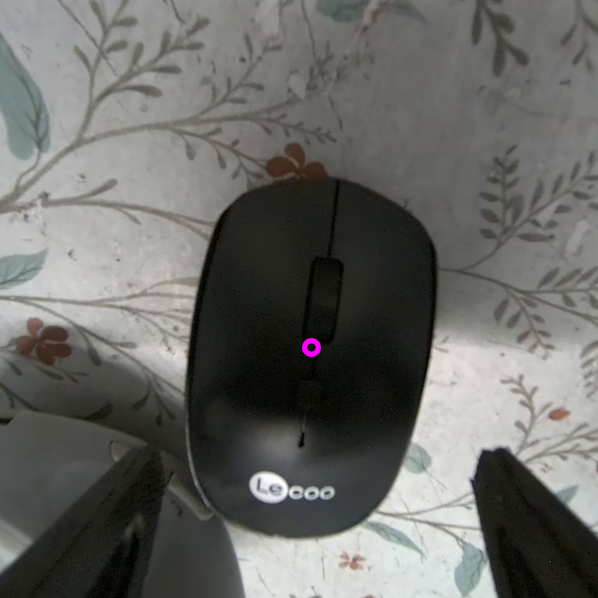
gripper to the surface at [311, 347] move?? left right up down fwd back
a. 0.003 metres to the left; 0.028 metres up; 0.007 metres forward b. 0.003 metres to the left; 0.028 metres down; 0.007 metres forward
a
